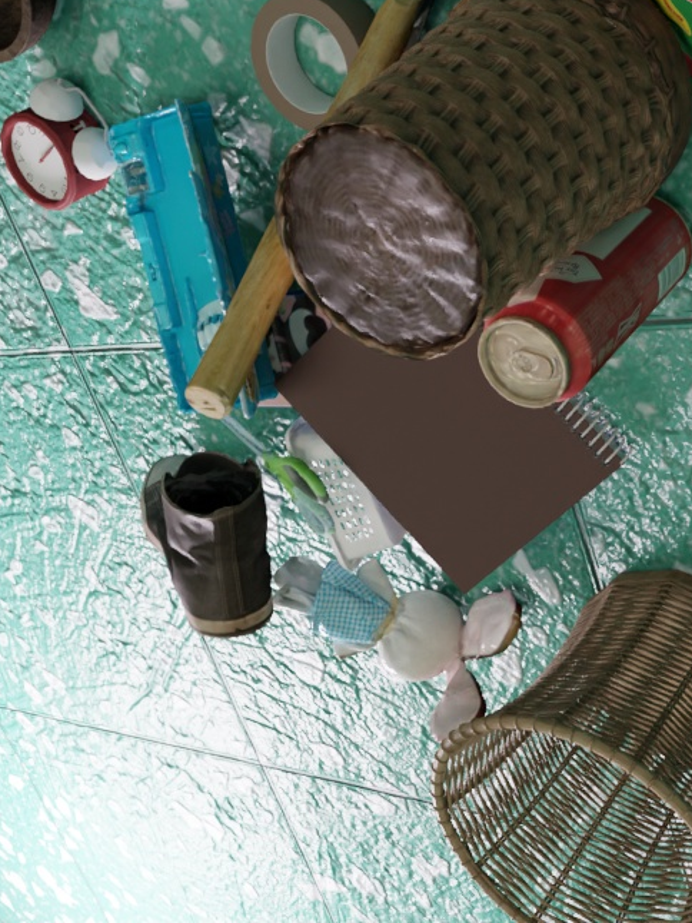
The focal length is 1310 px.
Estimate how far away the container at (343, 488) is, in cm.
102.9
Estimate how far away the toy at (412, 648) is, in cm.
107.9
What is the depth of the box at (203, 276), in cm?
96.0
